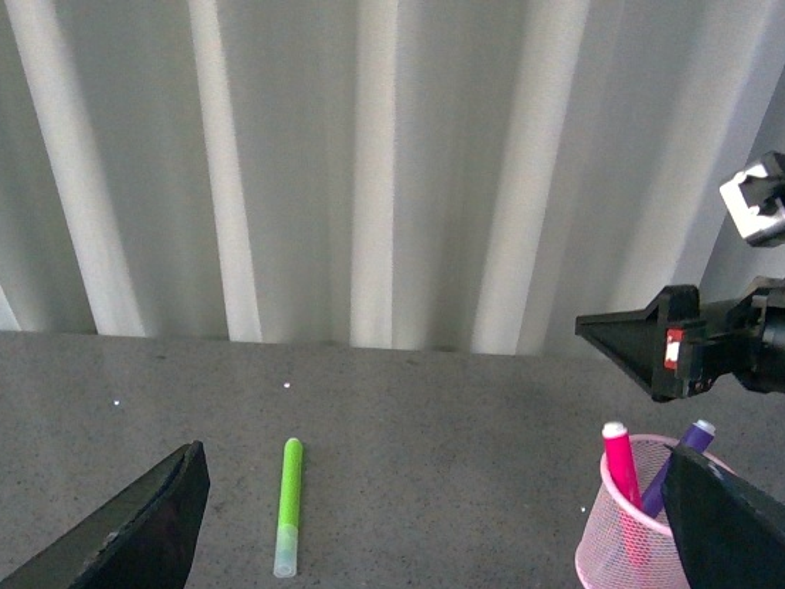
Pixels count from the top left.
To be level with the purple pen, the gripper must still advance 19.8 centimeters.
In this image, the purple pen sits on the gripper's right.
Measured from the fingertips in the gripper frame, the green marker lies 7.9 centimeters to the left, 26.0 centimeters down and 24.5 centimeters forward.
